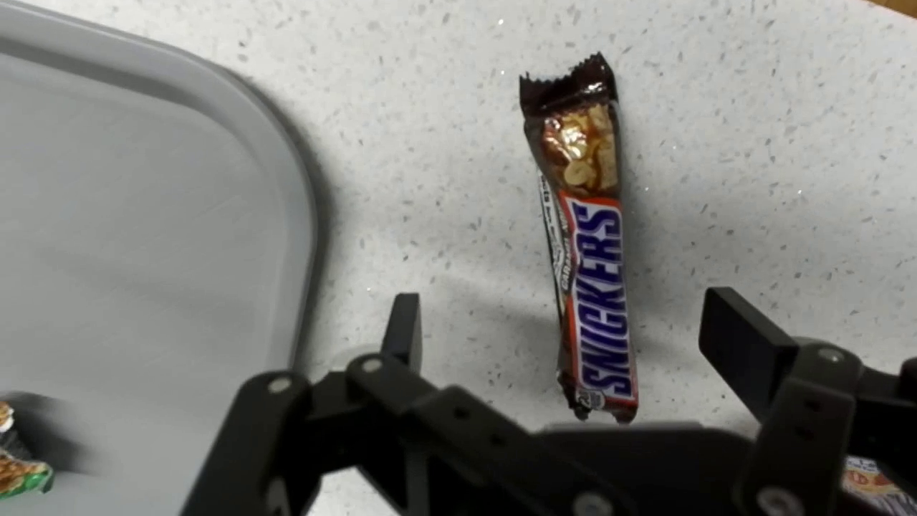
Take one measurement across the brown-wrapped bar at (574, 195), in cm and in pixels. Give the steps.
True size ≈ 12.3 cm
Edges: (566, 75), (590, 410)
Size in pixels = √((590 − 566)² + (410 − 75)²) = 336 px
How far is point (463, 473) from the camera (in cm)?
8.3
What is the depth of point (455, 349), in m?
0.221
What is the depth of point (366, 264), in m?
0.207
